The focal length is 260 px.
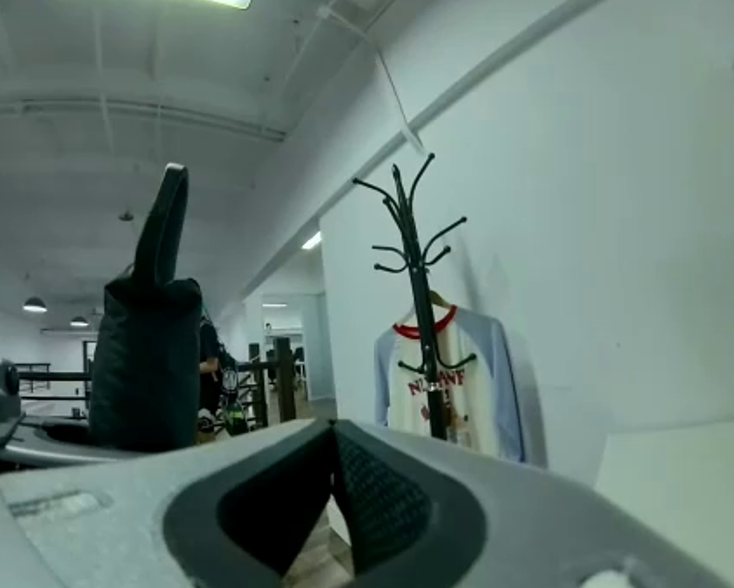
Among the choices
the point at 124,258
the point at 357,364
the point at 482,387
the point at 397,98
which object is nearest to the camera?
the point at 482,387

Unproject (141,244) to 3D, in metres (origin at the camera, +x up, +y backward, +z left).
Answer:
(0.030, -0.124, 0.136)

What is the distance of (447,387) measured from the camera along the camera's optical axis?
0.85m

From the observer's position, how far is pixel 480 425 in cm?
78.4

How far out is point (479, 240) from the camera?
40.49 inches

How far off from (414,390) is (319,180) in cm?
183.5

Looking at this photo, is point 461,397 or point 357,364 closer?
point 461,397

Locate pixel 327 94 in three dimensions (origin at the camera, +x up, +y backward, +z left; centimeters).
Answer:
(176.7, -196.6, 30.5)

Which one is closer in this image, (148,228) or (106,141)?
(148,228)

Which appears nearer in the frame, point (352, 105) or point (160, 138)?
point (352, 105)

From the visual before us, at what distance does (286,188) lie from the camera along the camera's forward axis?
2.66 metres

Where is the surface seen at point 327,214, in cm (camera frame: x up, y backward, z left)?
(62.6, -199.9, 30.1)

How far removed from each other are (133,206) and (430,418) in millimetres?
4762

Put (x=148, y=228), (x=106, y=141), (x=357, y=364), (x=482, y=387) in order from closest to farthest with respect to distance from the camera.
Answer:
(x=148, y=228)
(x=482, y=387)
(x=357, y=364)
(x=106, y=141)

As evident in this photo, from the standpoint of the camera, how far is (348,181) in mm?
1690

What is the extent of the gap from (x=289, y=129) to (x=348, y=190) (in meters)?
1.56

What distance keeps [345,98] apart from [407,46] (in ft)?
2.37

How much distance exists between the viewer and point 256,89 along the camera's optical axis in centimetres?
204.6

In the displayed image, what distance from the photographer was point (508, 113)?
2.887 ft

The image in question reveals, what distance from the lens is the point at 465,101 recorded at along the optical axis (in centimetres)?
102.9

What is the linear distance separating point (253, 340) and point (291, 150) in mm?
3520

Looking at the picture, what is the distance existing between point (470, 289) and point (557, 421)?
0.58 m

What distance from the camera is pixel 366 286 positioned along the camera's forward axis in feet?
5.28
